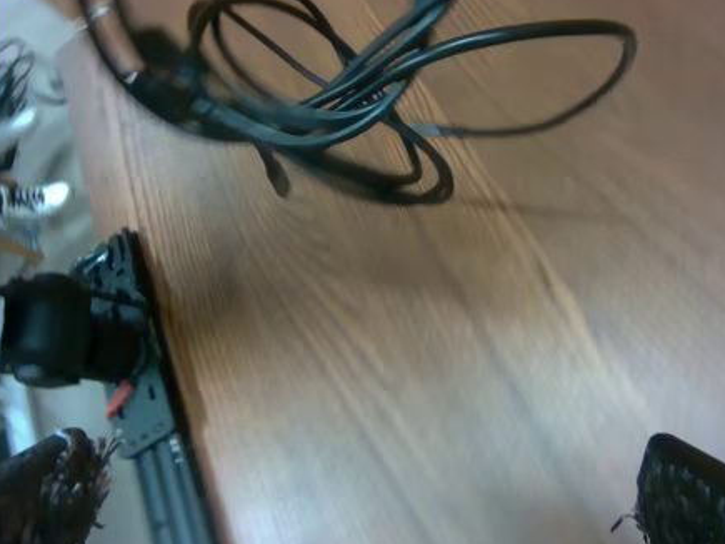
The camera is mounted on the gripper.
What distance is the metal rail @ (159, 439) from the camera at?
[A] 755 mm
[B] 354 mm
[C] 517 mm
C
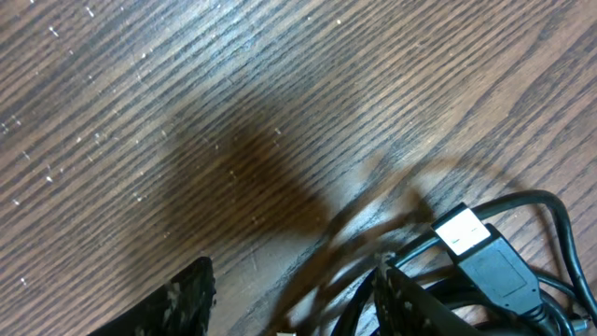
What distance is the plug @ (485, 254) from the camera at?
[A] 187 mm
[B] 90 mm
B
